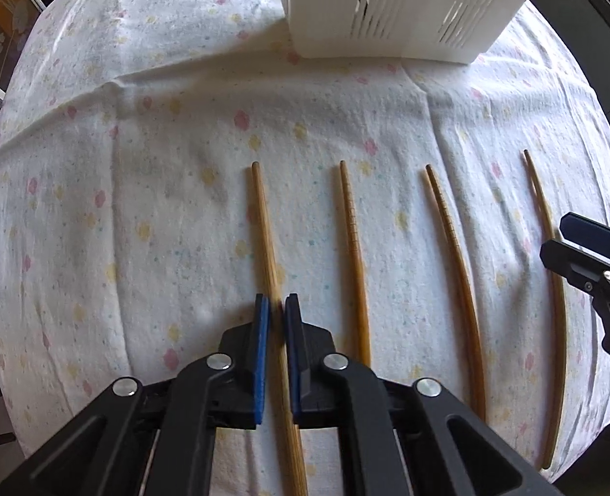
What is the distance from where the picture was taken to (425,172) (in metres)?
0.143

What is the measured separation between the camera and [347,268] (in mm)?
134

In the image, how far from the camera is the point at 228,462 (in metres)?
0.117

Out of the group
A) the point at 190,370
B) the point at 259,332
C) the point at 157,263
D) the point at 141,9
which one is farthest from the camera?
the point at 141,9

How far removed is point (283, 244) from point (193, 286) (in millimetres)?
45

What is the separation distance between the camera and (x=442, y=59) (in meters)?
0.153

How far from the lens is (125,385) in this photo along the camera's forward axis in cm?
6.1

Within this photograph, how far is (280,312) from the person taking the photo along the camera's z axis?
0.422 ft

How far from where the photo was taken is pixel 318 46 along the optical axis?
5.46 inches

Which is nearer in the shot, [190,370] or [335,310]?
[190,370]

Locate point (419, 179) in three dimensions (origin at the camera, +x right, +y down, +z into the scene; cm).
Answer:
(5.9, -3.4, 14.2)

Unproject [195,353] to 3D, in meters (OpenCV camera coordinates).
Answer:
(-0.049, 0.049, 0.124)

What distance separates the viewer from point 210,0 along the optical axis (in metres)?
0.153

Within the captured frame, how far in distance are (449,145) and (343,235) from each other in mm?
81

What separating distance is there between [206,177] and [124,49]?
0.125 meters

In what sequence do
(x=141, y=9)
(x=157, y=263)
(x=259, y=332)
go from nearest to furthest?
1. (x=259, y=332)
2. (x=157, y=263)
3. (x=141, y=9)

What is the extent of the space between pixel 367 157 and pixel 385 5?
8.1cm

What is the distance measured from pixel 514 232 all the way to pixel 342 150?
112mm

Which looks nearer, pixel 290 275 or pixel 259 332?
pixel 259 332

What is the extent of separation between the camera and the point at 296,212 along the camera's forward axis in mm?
136

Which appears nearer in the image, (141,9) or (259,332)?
(259,332)

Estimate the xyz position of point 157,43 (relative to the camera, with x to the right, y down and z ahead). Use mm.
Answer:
(-93, -134, 145)

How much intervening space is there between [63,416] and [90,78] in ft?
0.720
